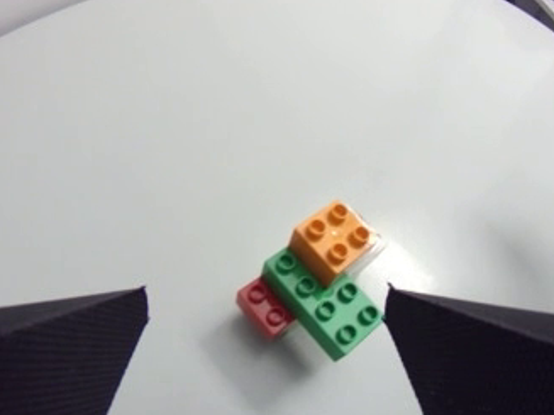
Q1. Tell me the distance from the viewpoint to the spot at pixel (x=310, y=253). (in centimetres)
A1. About 18.7 centimetres.

Q2. The spot at pixel (x=53, y=177) is less than 10 centimetres from camera, true? (yes/no)
A2. No.

Q3. Can you tell how much farther the camera is from the spot at pixel (x=72, y=11) than from the spot at pixel (x=141, y=390) in centimetres?
A3. About 20.6 centimetres.

Q4. Next, the distance between the spot at pixel (x=310, y=253) and the spot at pixel (x=141, y=390). (in centimetres)
A4. About 12.9 centimetres.

